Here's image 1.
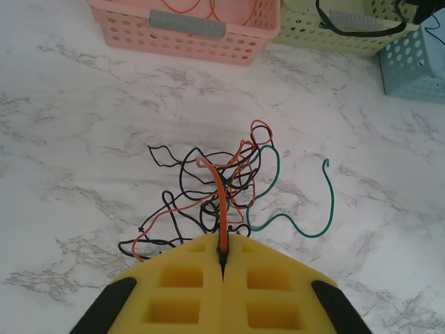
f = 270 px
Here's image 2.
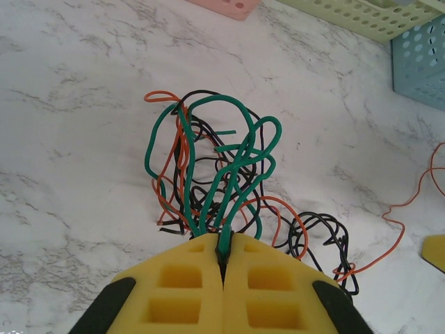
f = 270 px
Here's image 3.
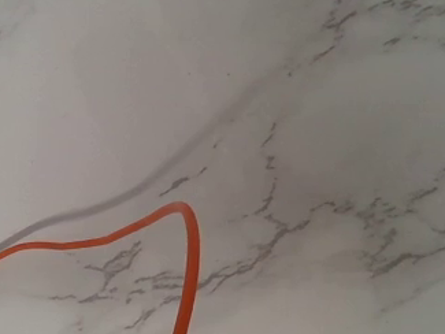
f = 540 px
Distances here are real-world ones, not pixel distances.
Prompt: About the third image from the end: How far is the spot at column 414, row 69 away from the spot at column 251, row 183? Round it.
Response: 0.28 m

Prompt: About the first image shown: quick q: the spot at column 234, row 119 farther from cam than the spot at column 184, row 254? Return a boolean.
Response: true

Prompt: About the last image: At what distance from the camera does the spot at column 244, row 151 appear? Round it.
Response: 0.13 m

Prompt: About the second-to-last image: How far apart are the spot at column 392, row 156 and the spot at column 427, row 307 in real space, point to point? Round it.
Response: 0.19 m

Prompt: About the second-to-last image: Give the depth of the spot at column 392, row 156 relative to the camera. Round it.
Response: 0.35 m

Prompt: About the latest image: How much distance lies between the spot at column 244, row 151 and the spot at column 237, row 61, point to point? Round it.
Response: 0.02 m

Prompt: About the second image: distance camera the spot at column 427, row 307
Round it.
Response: 0.33 m

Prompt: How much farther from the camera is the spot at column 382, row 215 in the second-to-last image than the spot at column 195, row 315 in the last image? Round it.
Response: 0.19 m

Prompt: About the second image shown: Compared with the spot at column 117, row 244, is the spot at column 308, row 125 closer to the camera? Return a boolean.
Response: false

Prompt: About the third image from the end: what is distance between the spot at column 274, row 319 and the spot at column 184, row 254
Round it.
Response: 0.03 m

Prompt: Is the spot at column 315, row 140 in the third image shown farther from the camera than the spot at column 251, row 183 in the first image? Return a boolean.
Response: false

